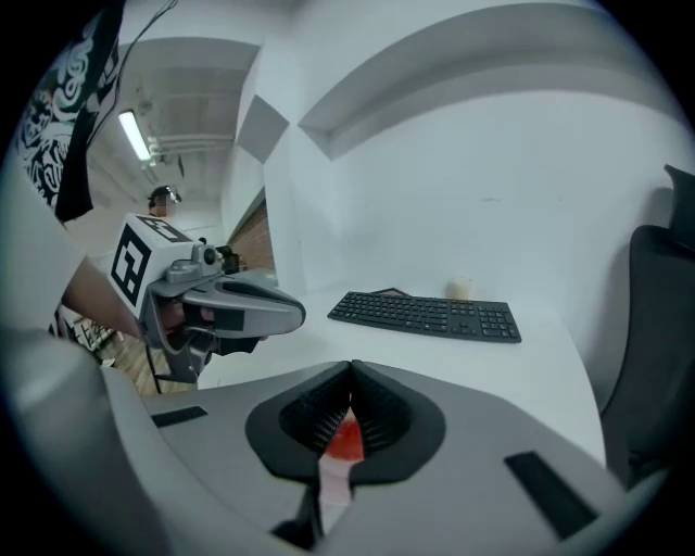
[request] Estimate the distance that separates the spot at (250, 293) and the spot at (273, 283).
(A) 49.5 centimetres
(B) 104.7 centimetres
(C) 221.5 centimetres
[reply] (B)
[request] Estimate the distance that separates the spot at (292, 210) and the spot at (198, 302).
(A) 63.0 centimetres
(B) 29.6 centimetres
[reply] (A)
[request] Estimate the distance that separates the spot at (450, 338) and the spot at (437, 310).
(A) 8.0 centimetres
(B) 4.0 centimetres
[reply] (A)
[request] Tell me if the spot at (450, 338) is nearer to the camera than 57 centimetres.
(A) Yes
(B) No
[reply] (A)
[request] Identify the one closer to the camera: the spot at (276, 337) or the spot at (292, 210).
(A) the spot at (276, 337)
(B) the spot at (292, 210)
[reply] (A)
